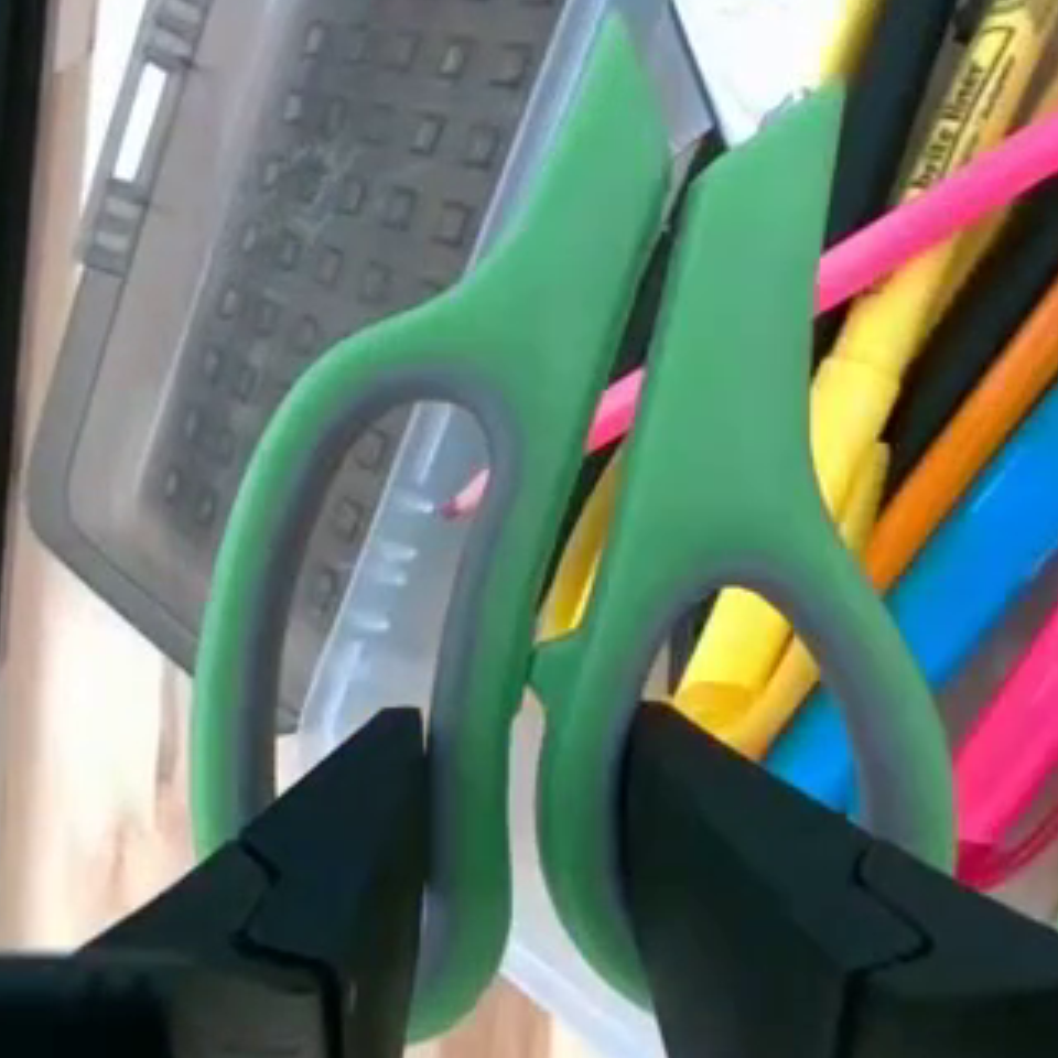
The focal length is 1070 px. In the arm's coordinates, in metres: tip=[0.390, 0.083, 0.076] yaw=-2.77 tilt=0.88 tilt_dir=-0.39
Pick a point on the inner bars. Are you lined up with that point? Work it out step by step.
Inner bars: at (474, 712)
Where the gripper would land if lowered straight down: (529, 758)
Error right in the image: about 0.002 m
Error up in the image: about 0.003 m
Image right, in the arm's axes = (cos(yaw), sin(yaw)) = (cos(-2.77), sin(-2.77)) = (-0.932, -0.363)
Image up, in the arm's axes = (-sin(yaw), cos(yaw)) = (0.363, -0.932)
Move = error right * image right + error up * image up = 0.002 * (-0.932, -0.363) + 0.003 * (0.363, -0.932) = (-0.001, -0.004) m
Target = tip + move = (0.390, 0.083) + (-0.001, -0.004) = (0.389, 0.079) m
Distance to move = sqrt((-0.001)^2 + (-0.004)^2) = 0.004 m
Lined up (within 0.02 m)? 0.004 < 0.02, so yes
